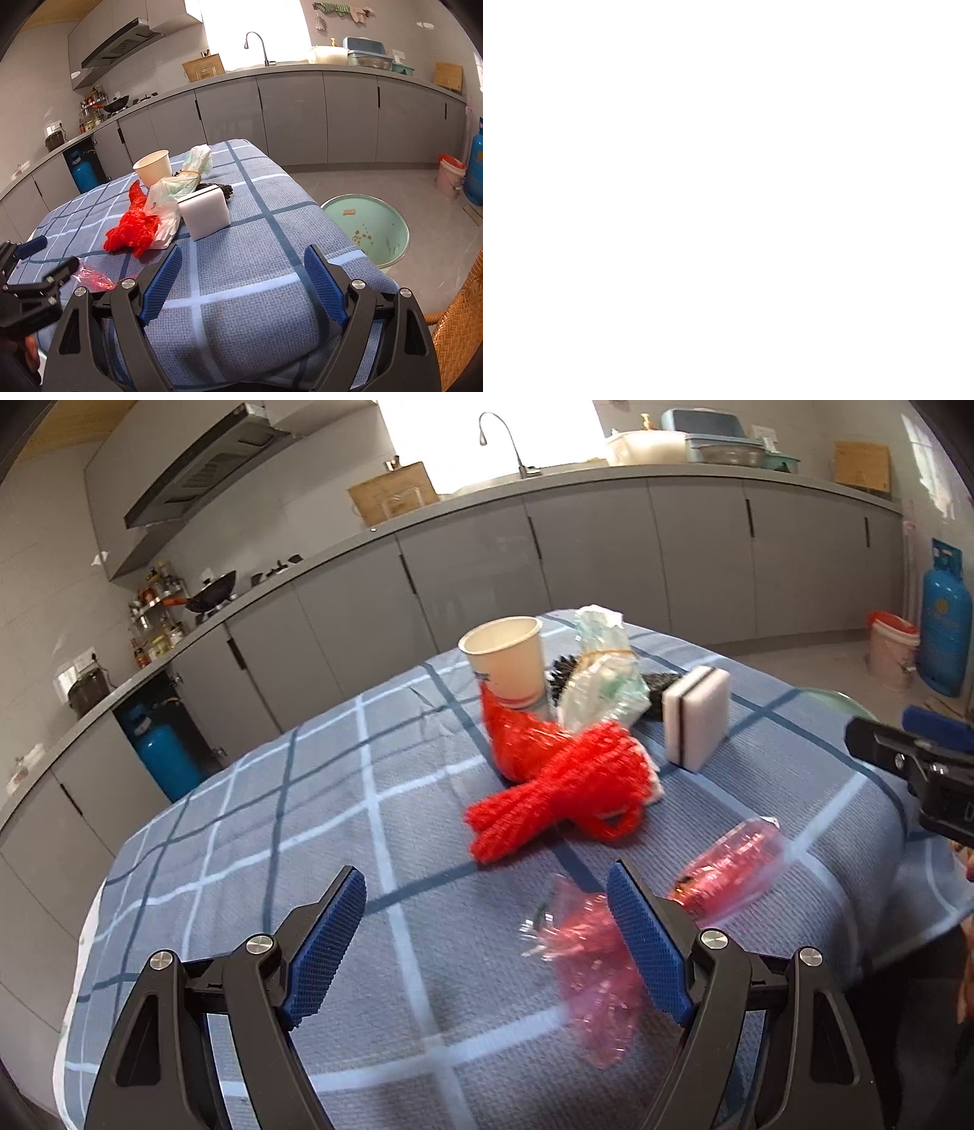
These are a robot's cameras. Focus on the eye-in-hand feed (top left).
Q: How far would I have to move to get from the spot at (144, 271) to the green bin at (380, 226) in a straight line, in meters?
A: 0.496 m
Q: How far would I have to move to get from the spot at (218, 129) to the spot at (381, 172) in a straight line, in meters?
A: 1.267 m
Q: How far would I have to move to get from the spot at (283, 271) to the spot at (219, 125) in a straight line, in meters?
A: 1.211 m
Q: How far would I have to move to get from the spot at (238, 164) to the spot at (297, 290) in a straight line, in meters?
A: 0.310 m
Q: checking depth order, the spot at (144, 271) or the green bin at (380, 226) nearer the camera?
A: The spot at (144, 271)
